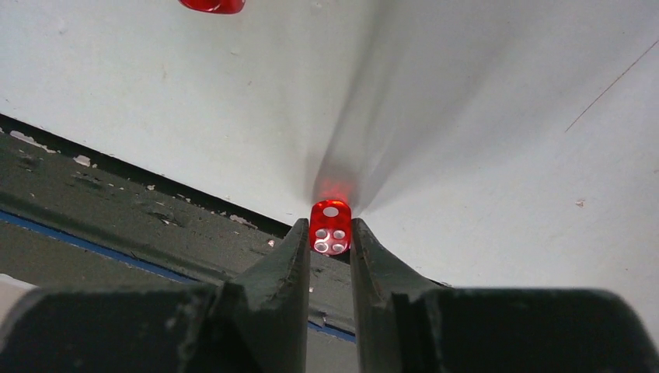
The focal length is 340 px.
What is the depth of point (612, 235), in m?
0.144
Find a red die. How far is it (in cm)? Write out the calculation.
Position in the image: (330, 229)
Endpoints: (330, 200), (330, 254)
Size in the image = 254 - 200 = 54 px
Actual size ≈ 2.4 cm
Distance = focal length × actual size / size in the image = 340 × 2.4 / 54 = 15.1 cm
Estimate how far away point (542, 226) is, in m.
0.146
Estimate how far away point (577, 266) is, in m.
0.157
